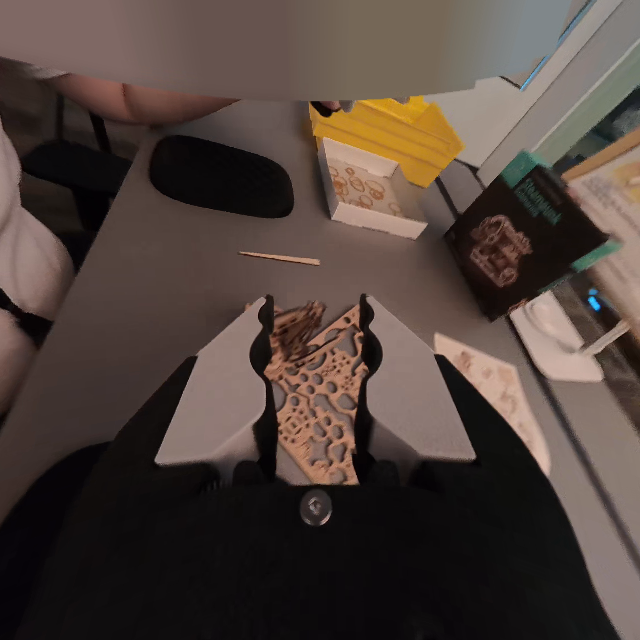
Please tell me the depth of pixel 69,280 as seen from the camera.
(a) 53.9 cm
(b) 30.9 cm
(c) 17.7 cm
b
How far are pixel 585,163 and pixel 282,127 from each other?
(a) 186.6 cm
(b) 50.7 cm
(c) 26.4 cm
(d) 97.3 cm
b
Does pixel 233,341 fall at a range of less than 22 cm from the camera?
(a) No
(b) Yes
b
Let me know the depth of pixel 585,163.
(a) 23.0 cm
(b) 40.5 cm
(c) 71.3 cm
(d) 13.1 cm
b
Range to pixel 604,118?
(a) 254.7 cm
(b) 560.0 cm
a
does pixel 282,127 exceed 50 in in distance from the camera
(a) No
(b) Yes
a
